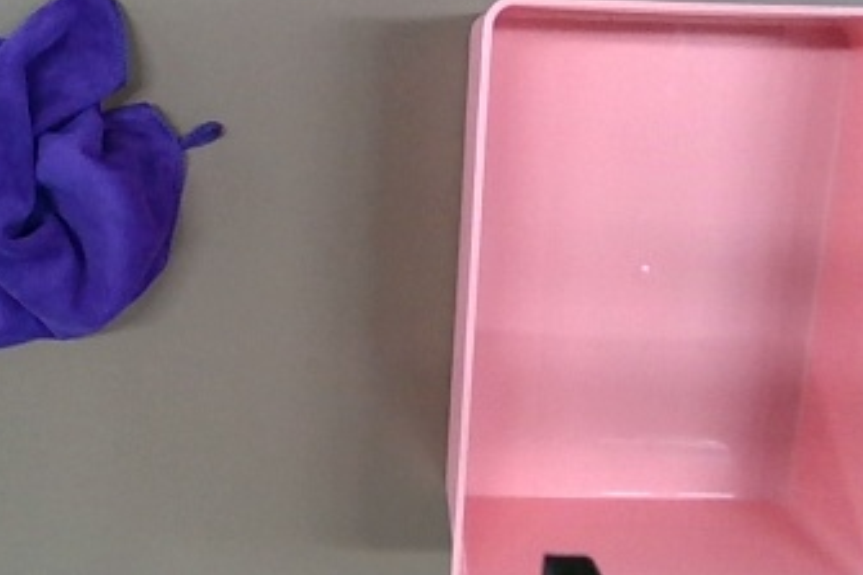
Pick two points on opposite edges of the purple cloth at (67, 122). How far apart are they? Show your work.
Actual size: about 18.5 cm
Edges: (49, 5), (101, 328)
Apparent size = sqrt((101 - 49)^2 + (328 - 5)^2) = 327 px
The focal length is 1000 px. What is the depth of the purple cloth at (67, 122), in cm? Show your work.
Depth = focal length * actual size / apparent size = 1000 * 18.5 / 327 = 56.6 cm
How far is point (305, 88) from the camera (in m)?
0.58
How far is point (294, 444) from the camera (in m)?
0.63
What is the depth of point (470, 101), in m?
0.57
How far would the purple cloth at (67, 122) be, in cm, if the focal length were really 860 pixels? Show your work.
Depth = focal length * actual size / apparent size = 860 * 18.5 / 327 = 48.7 cm
